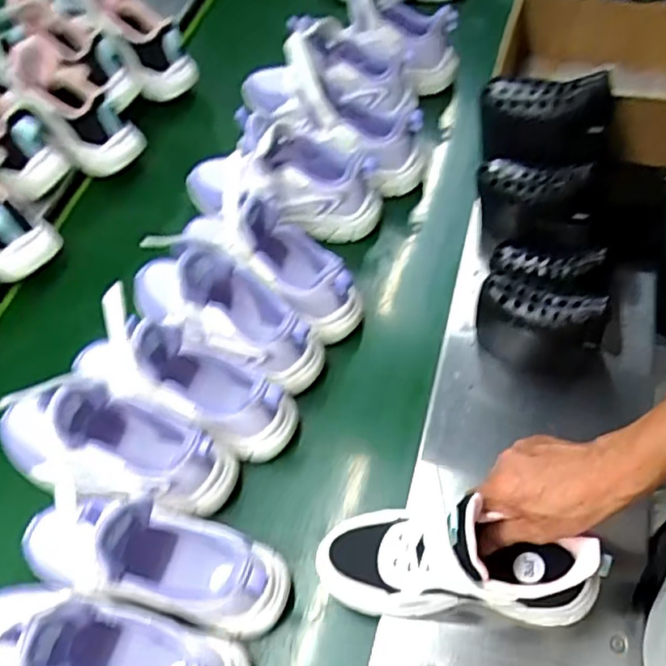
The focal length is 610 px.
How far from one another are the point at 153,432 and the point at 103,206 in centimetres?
39.6

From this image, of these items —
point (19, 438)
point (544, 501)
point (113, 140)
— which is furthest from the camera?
point (113, 140)

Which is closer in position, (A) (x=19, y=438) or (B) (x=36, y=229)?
(A) (x=19, y=438)

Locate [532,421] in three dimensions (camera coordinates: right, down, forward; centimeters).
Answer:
(22.0, 9.8, 64.4)

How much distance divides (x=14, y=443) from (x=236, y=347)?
0.244 m

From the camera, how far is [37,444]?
649 millimetres

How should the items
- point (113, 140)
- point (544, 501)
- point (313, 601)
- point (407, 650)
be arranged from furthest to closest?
point (113, 140) > point (313, 601) > point (407, 650) > point (544, 501)

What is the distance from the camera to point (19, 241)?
0.783m

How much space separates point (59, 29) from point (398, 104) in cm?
47.1

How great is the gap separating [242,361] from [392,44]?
1.666 feet

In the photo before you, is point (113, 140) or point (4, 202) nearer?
point (4, 202)

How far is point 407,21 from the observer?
35.47 inches

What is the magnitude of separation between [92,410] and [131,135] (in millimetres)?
445

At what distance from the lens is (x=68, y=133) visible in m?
0.870

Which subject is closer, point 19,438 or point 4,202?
point 19,438

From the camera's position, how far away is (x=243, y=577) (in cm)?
49.2

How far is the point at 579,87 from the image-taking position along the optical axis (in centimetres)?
66.4

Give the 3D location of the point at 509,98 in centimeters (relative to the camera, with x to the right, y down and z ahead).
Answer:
(20.5, -26.8, 71.1)

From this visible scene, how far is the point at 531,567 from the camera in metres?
0.507

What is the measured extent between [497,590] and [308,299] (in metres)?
0.366

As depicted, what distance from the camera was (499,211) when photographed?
2.387 ft

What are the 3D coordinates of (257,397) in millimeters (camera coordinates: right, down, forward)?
(-72, 64, 598)

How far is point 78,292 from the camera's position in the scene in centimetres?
86.8
